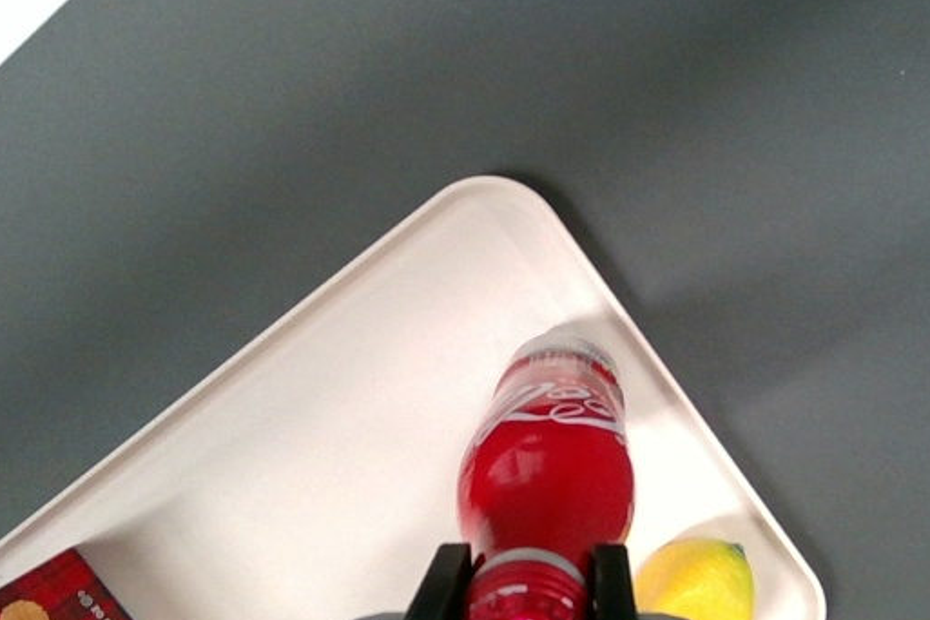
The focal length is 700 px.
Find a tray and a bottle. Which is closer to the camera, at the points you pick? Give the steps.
Tray: pixel (278, 510), depth ≈ 32.8 cm
Bottle: pixel (544, 483), depth ≈ 16.6 cm
Depths: 16.6 < 32.8
Answer: bottle
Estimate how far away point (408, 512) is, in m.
0.324
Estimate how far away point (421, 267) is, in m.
0.307
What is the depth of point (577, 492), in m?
0.166
